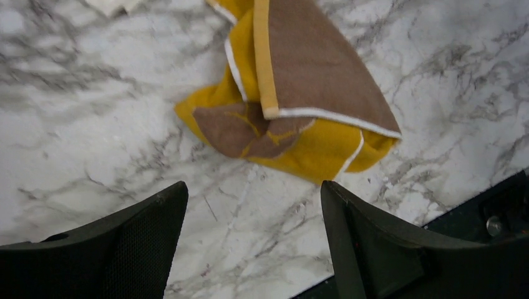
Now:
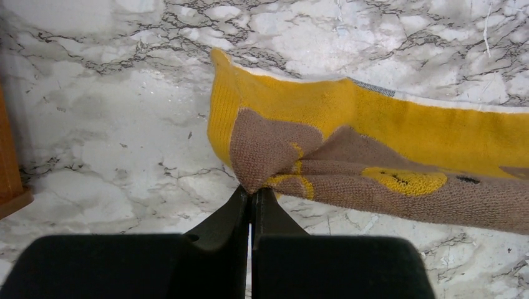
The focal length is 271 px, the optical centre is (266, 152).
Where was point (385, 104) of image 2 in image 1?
[216, 86]
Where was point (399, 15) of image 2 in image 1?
[203, 18]
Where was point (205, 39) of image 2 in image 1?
[36, 68]
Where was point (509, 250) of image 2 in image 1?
[369, 180]
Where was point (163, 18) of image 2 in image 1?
out of view
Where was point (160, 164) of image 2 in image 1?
[21, 190]
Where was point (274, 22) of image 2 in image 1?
[97, 43]
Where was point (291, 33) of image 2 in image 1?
[115, 49]
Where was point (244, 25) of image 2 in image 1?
[71, 50]
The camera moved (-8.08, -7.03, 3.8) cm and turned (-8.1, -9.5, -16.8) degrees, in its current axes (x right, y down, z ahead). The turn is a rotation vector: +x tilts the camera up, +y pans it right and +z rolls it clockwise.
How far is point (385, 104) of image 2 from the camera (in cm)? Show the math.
Match in image 1: (216, 86)
Lens distortion: small
Without the rotation = (216, 86) rotated by (8.1, 9.5, 16.8) degrees = (287, 39)
Disparity in x = 287 - 385 = -98 px
Pixels from centre = 287 - 266 = 21 px
Depth = (focal length * move right - pixels from centre * move ahead) / disparity = (271 * (-8.08) - 21 * 3.8) / (-98) = (-2189.68 - 79.8) / (-98) = -2269.48 / (-98) = 23.2 cm
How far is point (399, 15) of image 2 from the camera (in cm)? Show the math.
Match in image 1: (203, 18)
Lens distortion: small
Without the rotation = (203, 18) rotated by (8.1, 9.5, 16.8) degrees = (295, -38)
Disparity in x = 295 - 399 = -104 px
Pixels from centre = 295 - 266 = 29 px
Depth = (focal length * move right - pixels from centre * move ahead) / disparity = (271 * (-8.08) - 29 * 3.8) / (-104) = (-2189.68 - 110.2) / (-104) = -2299.88 / (-104) = 22.1 cm
